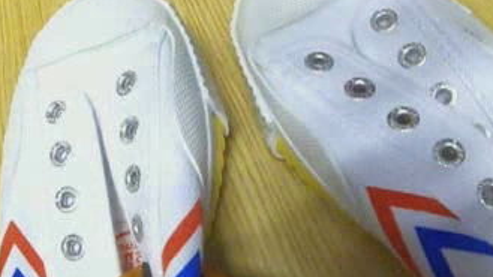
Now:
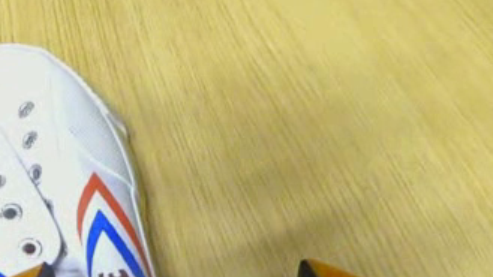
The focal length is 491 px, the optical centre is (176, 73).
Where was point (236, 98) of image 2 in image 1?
out of view
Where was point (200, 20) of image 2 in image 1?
out of view
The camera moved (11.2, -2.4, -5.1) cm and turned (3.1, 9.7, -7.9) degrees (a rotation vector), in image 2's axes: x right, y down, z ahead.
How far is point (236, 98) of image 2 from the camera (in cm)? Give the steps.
Match in image 1: out of view, so can't triangulate
Depth by eye ≈ 25.1 cm
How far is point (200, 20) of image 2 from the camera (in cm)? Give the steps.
Match in image 1: out of view, so can't triangulate
Depth by eye ≈ 29.1 cm
